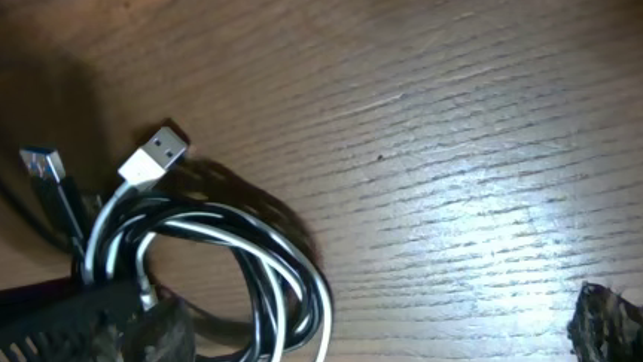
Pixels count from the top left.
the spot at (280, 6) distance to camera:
6.1 in
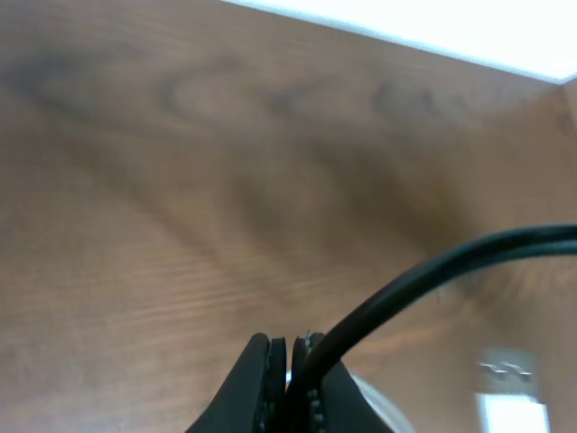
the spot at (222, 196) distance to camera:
12.0 in
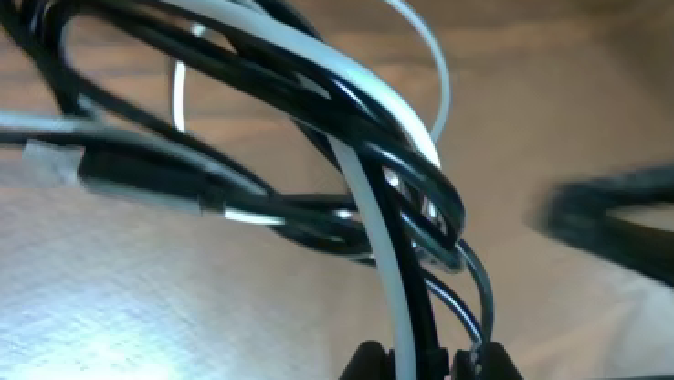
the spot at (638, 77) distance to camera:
13.9 in
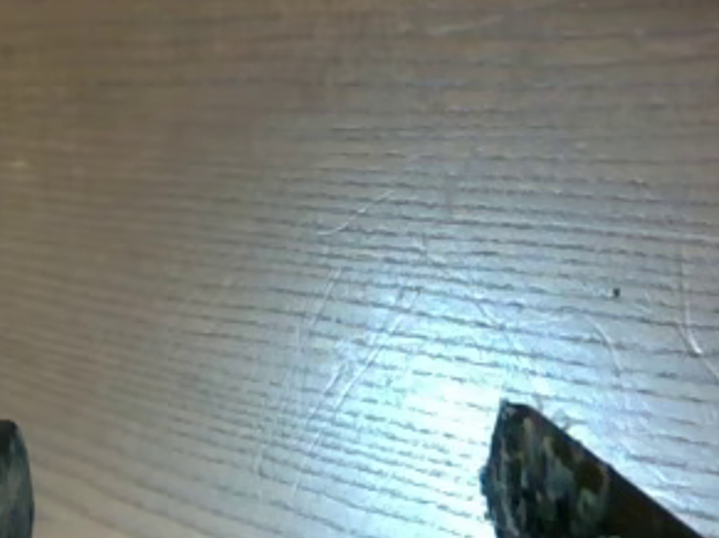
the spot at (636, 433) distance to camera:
7.7 in
